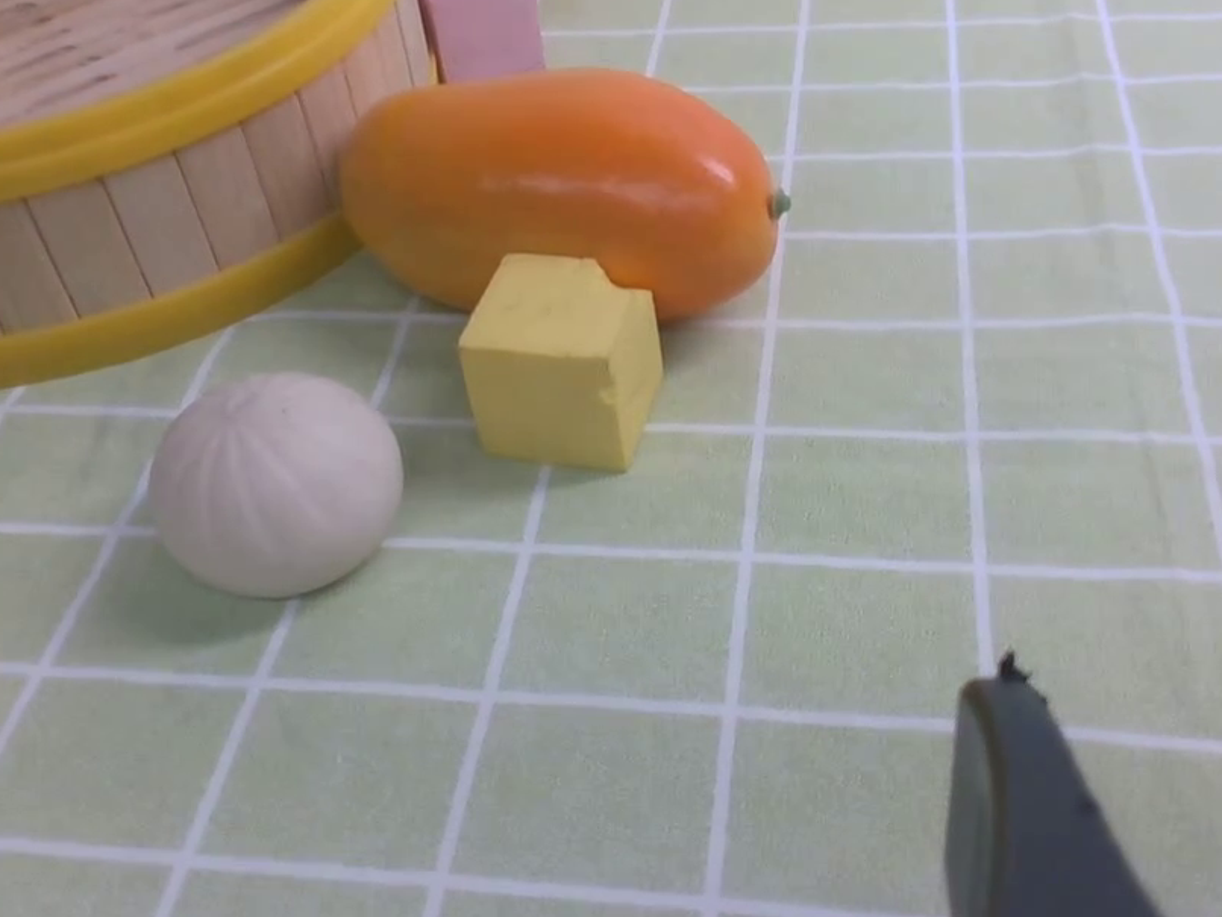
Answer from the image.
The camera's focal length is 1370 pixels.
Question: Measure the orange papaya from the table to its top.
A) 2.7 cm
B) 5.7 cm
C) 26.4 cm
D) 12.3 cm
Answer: B

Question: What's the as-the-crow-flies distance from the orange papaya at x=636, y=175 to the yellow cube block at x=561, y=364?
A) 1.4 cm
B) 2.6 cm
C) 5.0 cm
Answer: C

